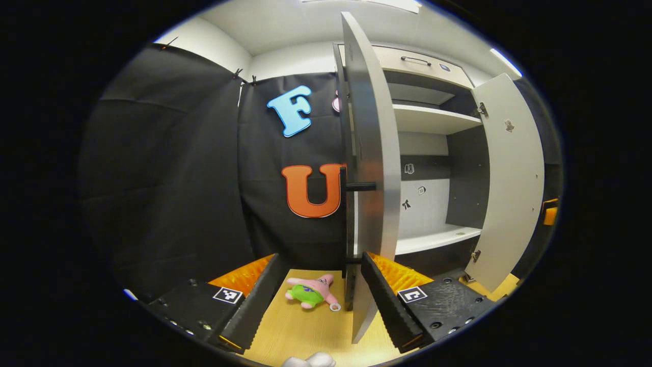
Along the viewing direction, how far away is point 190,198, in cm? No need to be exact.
25 cm
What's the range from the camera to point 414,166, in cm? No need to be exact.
29 cm
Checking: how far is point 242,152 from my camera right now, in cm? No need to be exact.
40 cm
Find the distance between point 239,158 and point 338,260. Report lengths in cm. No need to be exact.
43 cm
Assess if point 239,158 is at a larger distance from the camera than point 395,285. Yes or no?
yes
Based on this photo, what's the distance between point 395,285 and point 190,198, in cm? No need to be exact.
37 cm
